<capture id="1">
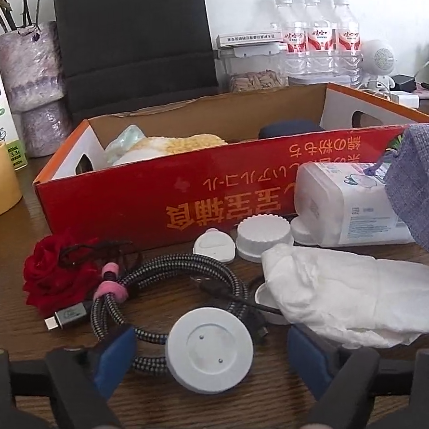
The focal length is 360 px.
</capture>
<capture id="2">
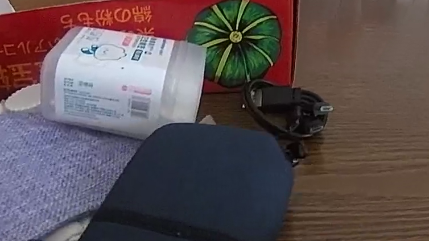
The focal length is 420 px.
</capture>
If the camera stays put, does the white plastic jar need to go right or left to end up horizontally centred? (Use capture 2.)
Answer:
Right.
